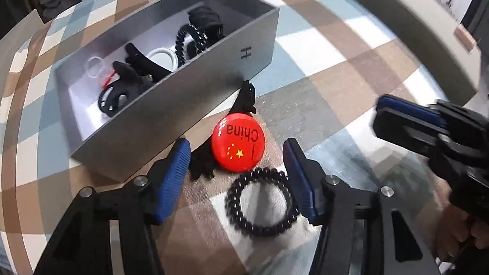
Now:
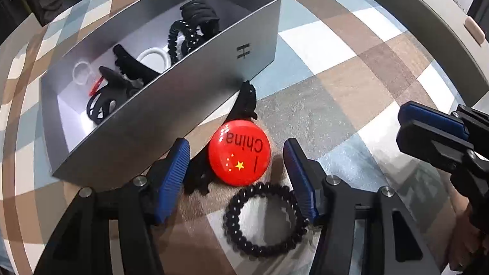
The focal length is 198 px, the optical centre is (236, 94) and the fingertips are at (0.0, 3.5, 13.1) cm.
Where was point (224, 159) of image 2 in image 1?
[226, 148]
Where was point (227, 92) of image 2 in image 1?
[229, 90]
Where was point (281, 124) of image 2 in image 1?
[276, 119]
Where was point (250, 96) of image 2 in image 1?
[250, 93]
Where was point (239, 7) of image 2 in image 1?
[241, 14]
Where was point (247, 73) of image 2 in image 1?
[247, 73]
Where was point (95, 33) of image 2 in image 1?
[109, 31]
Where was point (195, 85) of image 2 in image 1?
[202, 81]
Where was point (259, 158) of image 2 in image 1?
[255, 146]
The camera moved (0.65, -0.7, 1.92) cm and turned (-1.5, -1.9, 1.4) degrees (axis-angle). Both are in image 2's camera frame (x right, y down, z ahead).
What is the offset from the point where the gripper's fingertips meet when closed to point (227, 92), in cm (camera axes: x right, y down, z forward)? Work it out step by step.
In image 1: (229, 90)
Lens distortion: small
Without the rotation = (229, 90) rotated by (1.5, 1.9, -1.4) degrees = (235, 85)
Disparity in x = 235 - 227 = 8 px, too small to triangulate
Depth ≈ 14.8 cm
Right of the camera = (x - centre x) × depth / focal length = (227 - 236) × 14.8 / 198 = -0.7 cm
Down from the camera = (y - centre y) × depth / focal length = (92 - 94) × 14.8 / 198 = -0.1 cm
Offset = (right, down, depth) - fingertips = (-0.7, -0.1, 14.8) - (0.0, 3.5, 13.1) = (-0.7, -3.6, 1.7) cm
Between the fingers? no
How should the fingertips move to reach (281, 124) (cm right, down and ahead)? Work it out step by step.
In image 1: (276, 119)
Lens distortion: too large to triangulate
Depth ≈ 14.3 cm
Right of the camera = (x - centre x) × depth / focal length = (281 - 236) × 14.3 / 198 = 3.2 cm
Down from the camera = (y - centre y) × depth / focal length = (124 - 94) × 14.3 / 198 = 2.2 cm
Offset = (right, down, depth) - fingertips = (3.2, 2.2, 14.3) - (0.0, 3.5, 13.1) = (3.2, -1.3, 1.2) cm
Between the fingers? maybe
